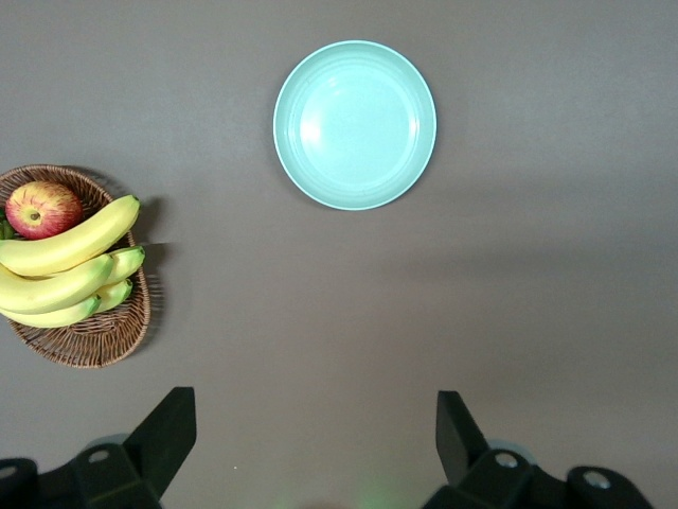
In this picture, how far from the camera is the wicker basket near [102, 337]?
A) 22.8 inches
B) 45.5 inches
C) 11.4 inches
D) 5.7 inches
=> A) 22.8 inches
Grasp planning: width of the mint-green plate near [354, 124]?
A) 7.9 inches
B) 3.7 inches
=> A) 7.9 inches
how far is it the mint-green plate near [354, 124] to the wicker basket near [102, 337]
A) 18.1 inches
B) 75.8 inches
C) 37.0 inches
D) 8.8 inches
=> A) 18.1 inches
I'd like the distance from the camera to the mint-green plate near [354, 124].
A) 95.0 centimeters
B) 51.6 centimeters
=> B) 51.6 centimeters
